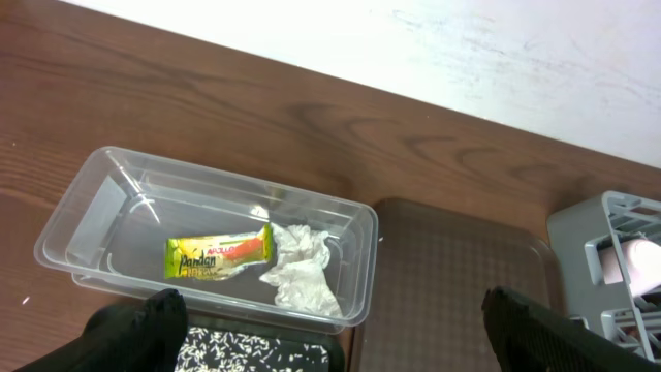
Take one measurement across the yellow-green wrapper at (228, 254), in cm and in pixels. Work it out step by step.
True size ≈ 12.8 cm
Edge pixels: (164, 263), (272, 248)
Apparent size = √((272 − 164)² + (263 − 248)²) = 109 px
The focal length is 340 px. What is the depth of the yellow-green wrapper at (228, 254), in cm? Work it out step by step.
Distance = focal length × true size / apparent size = 340 × 12.8 / 109 = 39.9 cm
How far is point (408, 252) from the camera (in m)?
0.48
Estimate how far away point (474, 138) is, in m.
0.61
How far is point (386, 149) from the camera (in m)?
0.56
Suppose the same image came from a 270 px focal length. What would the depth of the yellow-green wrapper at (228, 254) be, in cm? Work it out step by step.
Distance = focal length × true size / apparent size = 270 × 12.8 / 109 = 31.7 cm
